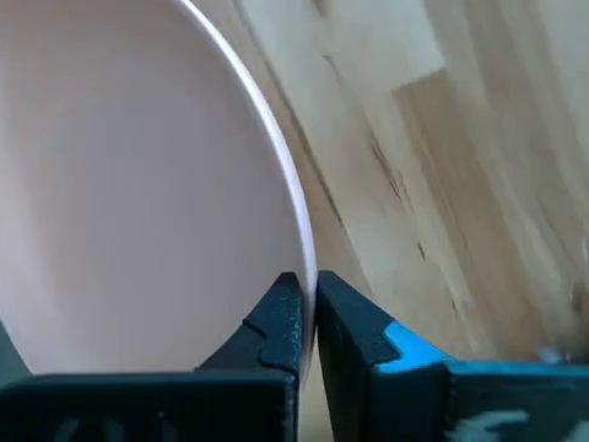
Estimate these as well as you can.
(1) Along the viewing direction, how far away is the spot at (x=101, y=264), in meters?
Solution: About 0.145 m.
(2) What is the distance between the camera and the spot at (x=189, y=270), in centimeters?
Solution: About 13.6 cm.
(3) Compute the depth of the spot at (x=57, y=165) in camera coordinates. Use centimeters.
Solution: About 13.9 cm.
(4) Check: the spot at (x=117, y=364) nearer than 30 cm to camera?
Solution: Yep.
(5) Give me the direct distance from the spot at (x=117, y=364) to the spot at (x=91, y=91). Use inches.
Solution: About 4.0 in.
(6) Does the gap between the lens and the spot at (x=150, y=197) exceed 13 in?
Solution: Nope.
